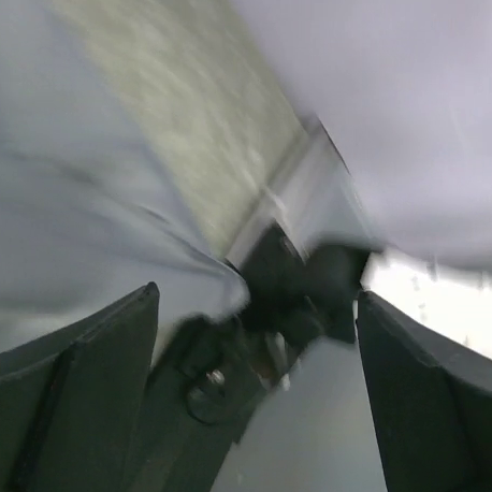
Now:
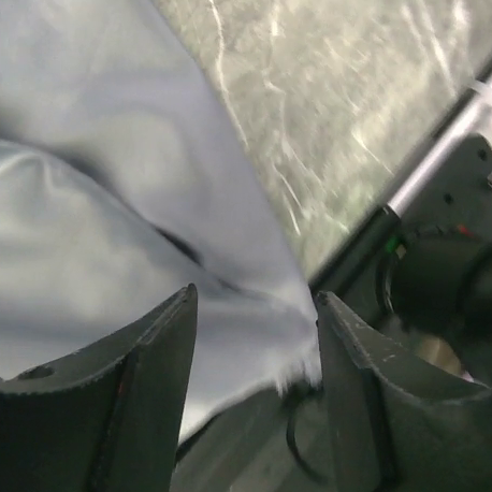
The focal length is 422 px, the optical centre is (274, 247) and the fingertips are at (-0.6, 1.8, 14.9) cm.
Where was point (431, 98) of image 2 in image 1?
[243, 195]
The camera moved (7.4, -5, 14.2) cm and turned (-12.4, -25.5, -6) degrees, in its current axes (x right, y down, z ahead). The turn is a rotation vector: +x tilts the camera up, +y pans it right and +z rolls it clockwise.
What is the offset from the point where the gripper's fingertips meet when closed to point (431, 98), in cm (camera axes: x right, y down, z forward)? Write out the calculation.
Same point in image 1: (243, 195)
Lens distortion: small, but there's too little parallax to triangulate reliably
Depth ≈ 26.7 cm
Right of the camera = (x − centre x) × depth ÷ focal length = (431 − 274) × 26.7 ÷ 422 = 9.9 cm
Down from the camera = (y − centre y) × depth ÷ focal length = (98 − 247) × 26.7 ÷ 422 = -9.4 cm
Offset = (right, down, depth) − fingertips = (9.9, -9.4, 26.7) − (-0.6, 1.8, 14.9) = (10.5, -11.2, 11.8) cm
Would the fingertips close on that exact spot? no
